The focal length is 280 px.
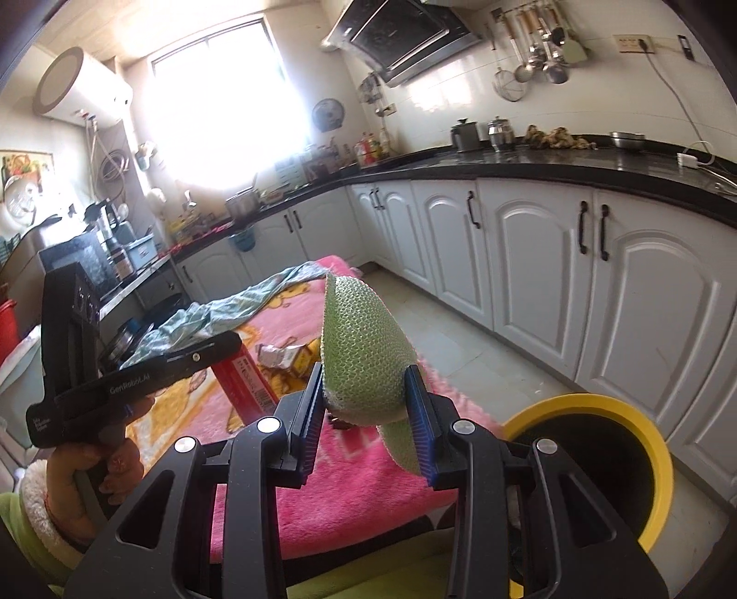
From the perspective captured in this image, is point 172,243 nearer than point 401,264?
No

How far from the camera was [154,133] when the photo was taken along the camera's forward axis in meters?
1.544

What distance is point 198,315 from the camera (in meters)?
0.725

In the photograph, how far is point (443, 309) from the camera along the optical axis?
1455 mm

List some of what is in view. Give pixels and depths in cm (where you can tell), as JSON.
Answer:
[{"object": "green foam net sleeve", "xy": [363, 349]}, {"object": "yellow-rimmed bin", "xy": [645, 442]}, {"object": "tiled floor strip", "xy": [460, 336], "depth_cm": 123.6}]

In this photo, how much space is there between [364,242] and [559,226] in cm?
155.0

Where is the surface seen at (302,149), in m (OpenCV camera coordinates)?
(-0.539, -1.288, 2.092)

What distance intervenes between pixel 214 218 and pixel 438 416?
2.366 meters

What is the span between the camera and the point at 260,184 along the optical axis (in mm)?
2047

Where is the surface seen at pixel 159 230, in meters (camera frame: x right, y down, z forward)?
(-1.555, -0.547, 1.658)

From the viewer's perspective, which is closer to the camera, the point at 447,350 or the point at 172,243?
the point at 447,350

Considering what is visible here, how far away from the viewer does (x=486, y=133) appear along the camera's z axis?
1.180m

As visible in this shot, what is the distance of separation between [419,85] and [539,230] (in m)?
1.412

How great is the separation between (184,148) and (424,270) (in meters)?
2.113

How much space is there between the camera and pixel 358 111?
210.0 centimetres

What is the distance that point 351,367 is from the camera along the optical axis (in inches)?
4.25

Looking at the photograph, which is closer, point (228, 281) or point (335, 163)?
point (228, 281)

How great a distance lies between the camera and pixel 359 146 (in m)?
1.995
